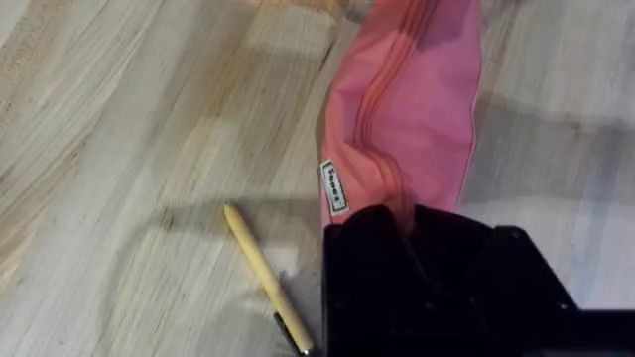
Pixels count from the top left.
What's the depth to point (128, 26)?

About 28.2 cm

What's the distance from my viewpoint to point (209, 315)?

About 24.9 cm

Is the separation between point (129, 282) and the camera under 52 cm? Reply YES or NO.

YES

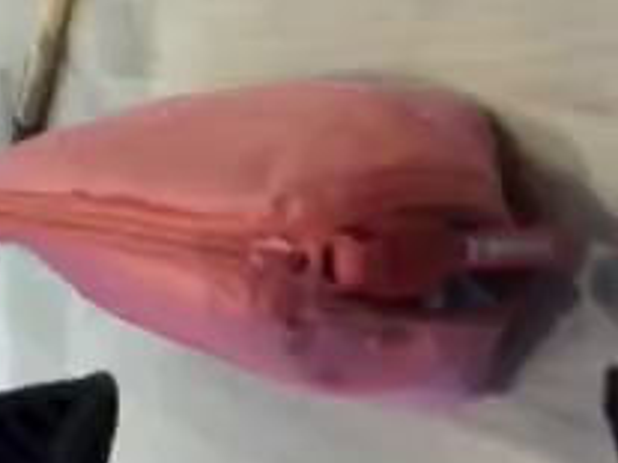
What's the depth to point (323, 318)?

About 24.2 cm

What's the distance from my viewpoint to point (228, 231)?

About 25.0 cm

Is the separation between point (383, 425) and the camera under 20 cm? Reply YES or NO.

NO

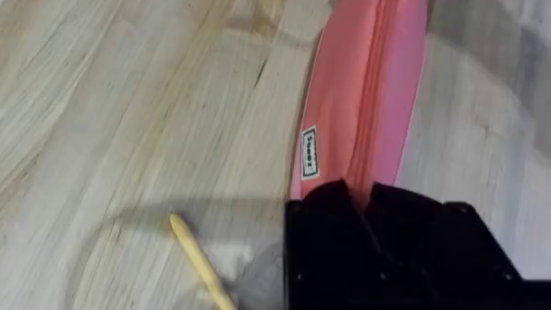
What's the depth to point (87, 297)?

About 24.1 cm

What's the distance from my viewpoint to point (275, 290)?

About 25.4 cm

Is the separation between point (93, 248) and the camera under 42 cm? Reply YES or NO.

YES

